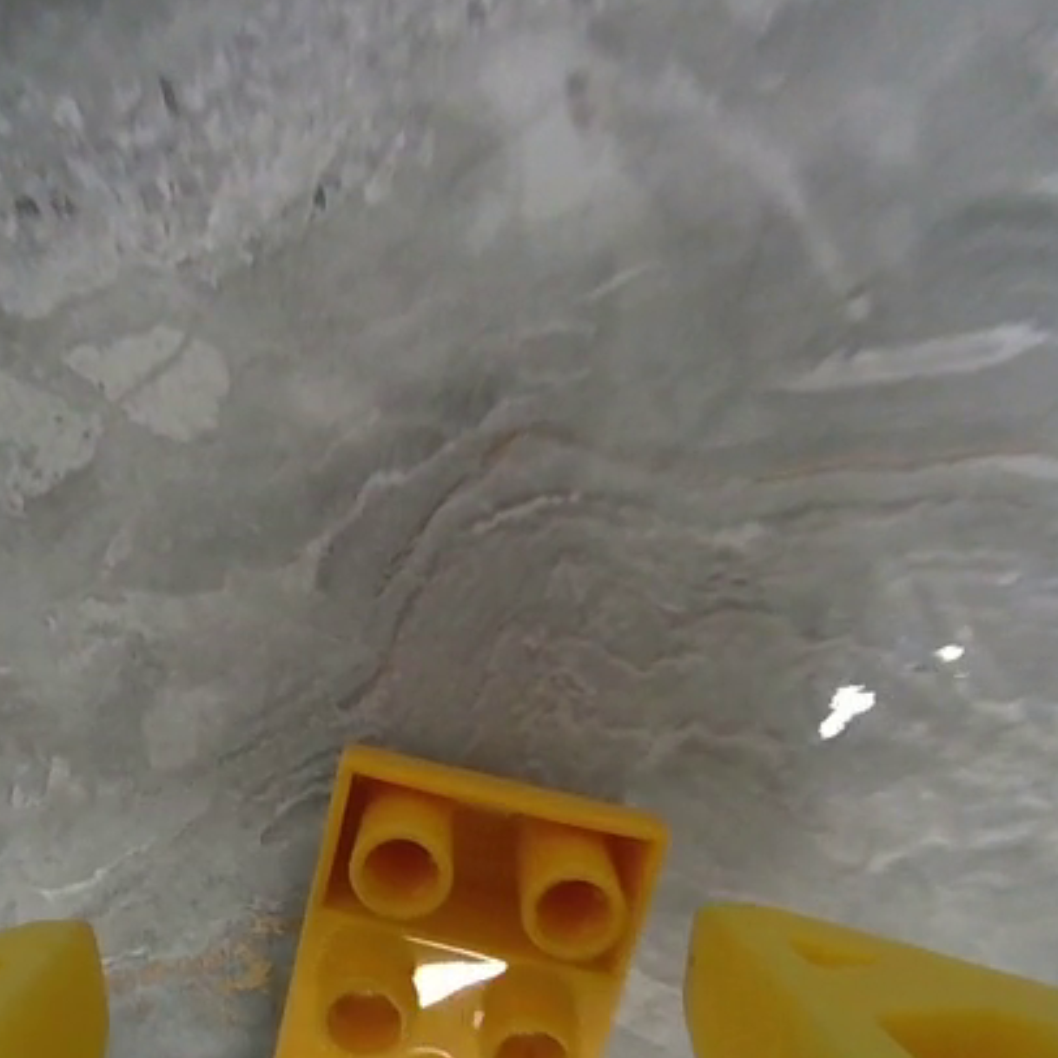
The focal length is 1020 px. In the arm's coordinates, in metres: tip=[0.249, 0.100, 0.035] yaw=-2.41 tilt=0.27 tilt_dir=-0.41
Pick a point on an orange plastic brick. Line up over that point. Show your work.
Orange plastic brick: pixel (475, 910)
Where the gripper would land: (400, 935)
Gap right in the image ≈ 0.008 m
Gap up in the image ≈ 0.003 m
Image right, in the arm's axes = (cos(yaw), sin(yaw)) = (cos(-2.41), sin(-2.41)) = (-0.744, -0.668)
Image up, in the arm's axes = (-sin(yaw), cos(yaw)) = (0.668, -0.744)
Move = gap right × image right + gap up × image up = 0.008 × (-0.744, -0.668) + 0.003 × (0.668, -0.744) = (-0.004, -0.008) m
Goal = tip + move = (0.249, 0.100) + (-0.004, -0.008) = (0.245, 0.092) m
Distance to move = √((-0.004)² + (-0.008)²) = 0.009 m
Already lined up (within 0.02 m)? 0.009 < 0.02, so yes
